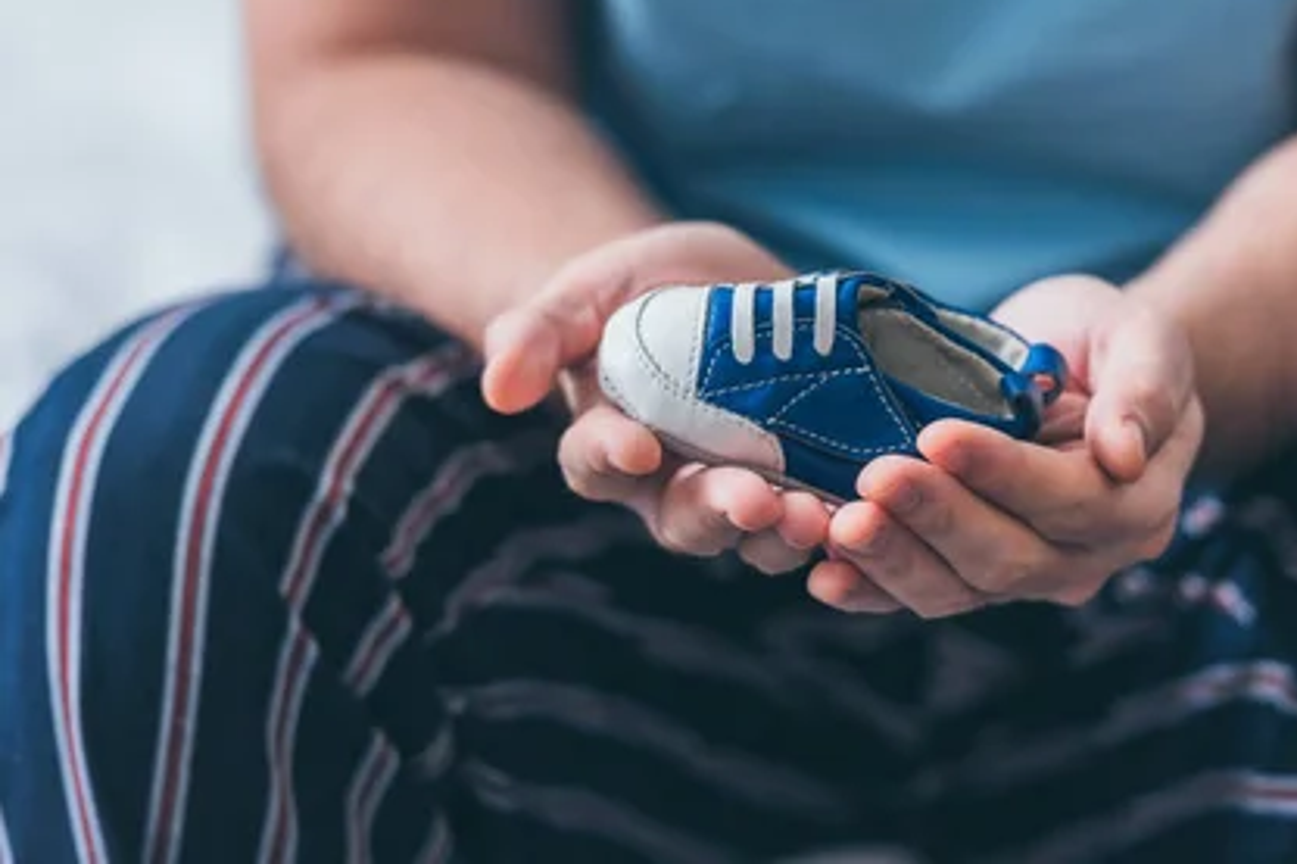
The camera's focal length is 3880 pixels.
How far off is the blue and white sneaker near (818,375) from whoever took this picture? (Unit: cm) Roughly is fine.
92 centimeters
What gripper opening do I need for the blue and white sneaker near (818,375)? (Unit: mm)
51 millimeters
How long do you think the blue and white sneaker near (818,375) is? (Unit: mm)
110 millimeters
